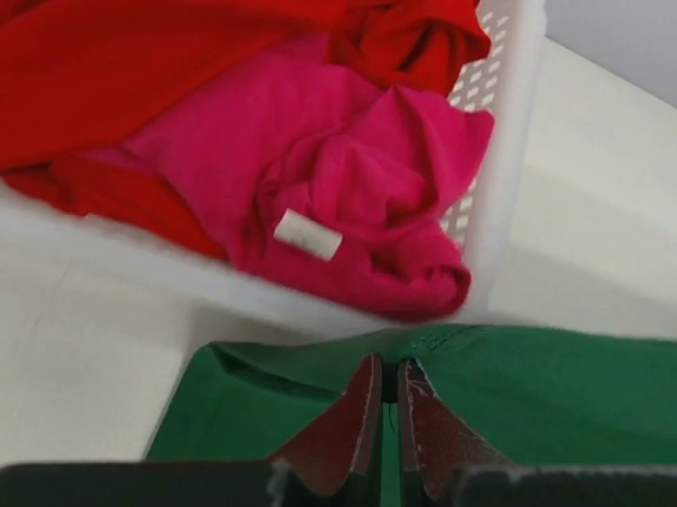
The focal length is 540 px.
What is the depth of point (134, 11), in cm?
20.1
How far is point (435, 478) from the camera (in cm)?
7.0
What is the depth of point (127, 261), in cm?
19.0
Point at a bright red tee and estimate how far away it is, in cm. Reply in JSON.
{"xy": [131, 50], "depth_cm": 21.2}
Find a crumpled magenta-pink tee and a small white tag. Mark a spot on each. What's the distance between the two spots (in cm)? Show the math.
Crumpled magenta-pink tee: at (352, 188), depth ~ 24.0 cm
Small white tag: at (308, 236), depth ~ 22.1 cm
Difference across the image ~ 2.9 cm
Depth difference = 24.0 - 22.1 = 1.9 cm
Distance = sqrt(difference across the image**2 + depth difference**2) = sqrt(2.9**2 + 1.9**2) = 3.5 cm
